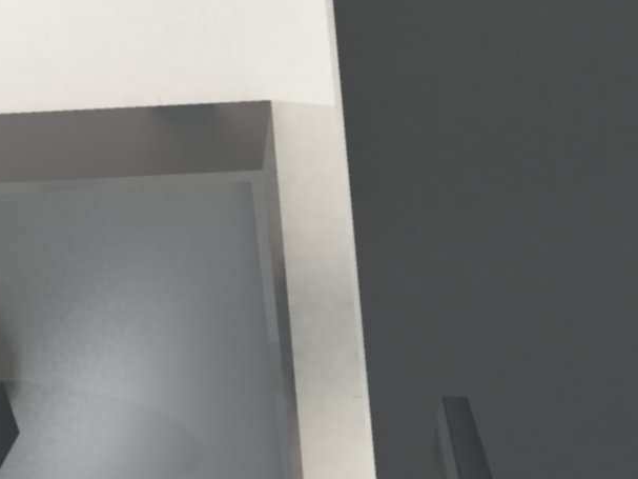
wrist-cam gripper alignment to the spot at 274,424	4 mm to the right and 76 mm down
the spot at 68,365 side relative to gripper (left/right)	left
end effector approach offset of the spot at 68,365	61 mm
the spot at 274,424 approach depth from the jaw tips	64 mm
